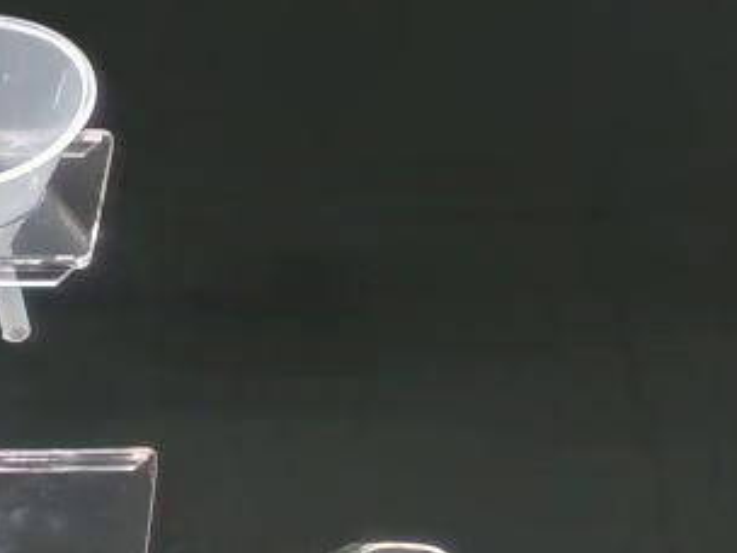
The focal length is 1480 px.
i need the depth for the surface at 178,335
a: 50.1 centimetres
b: 151.4 centimetres
c: 72.5 centimetres
d: 104.8 centimetres
c: 72.5 centimetres
How far is the surface at 643,52 from the surface at 357,251?
a: 26.6 centimetres
b: 43.4 centimetres
a: 26.6 centimetres
depth of the surface at 643,52
a: 334.9 centimetres
b: 637.0 centimetres
c: 92.6 centimetres
d: 176.1 centimetres
c: 92.6 centimetres
Give the 3D distance separating the surface at 604,90 and the surface at 338,275.
a: 48.5 centimetres
b: 23.4 centimetres
b: 23.4 centimetres
Quick one: depth of the surface at 338,275?
a: 151.8 centimetres
b: 38.1 centimetres
c: 19.1 centimetres
d: 76.1 centimetres
d: 76.1 centimetres
